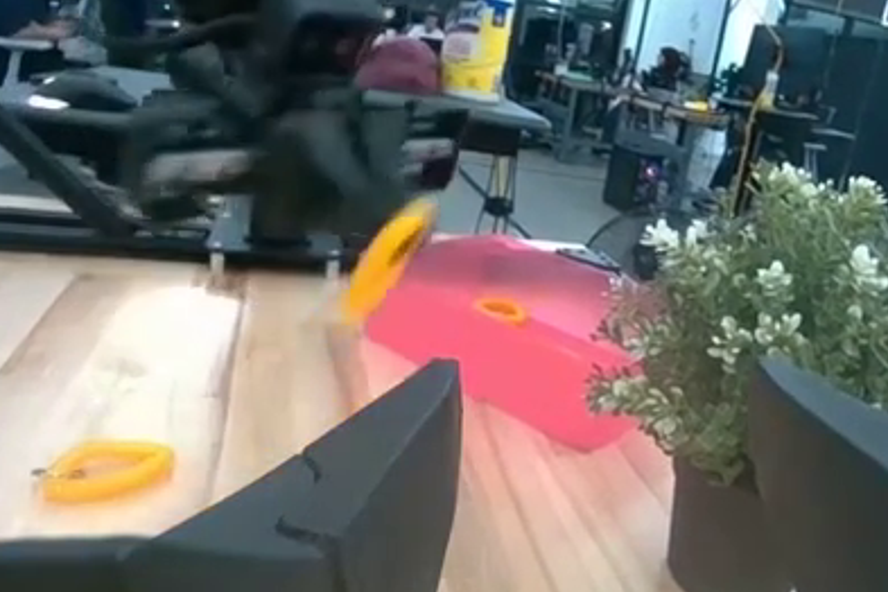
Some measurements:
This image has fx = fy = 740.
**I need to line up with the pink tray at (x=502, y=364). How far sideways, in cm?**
Left by 4.0 cm.

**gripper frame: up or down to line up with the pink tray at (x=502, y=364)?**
Down.

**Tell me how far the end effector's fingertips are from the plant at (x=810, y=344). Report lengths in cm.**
18.8 cm.

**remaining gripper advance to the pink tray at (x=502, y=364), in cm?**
36.9 cm.

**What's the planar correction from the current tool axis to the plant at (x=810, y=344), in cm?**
Right by 8.9 cm / down by 6.8 cm.

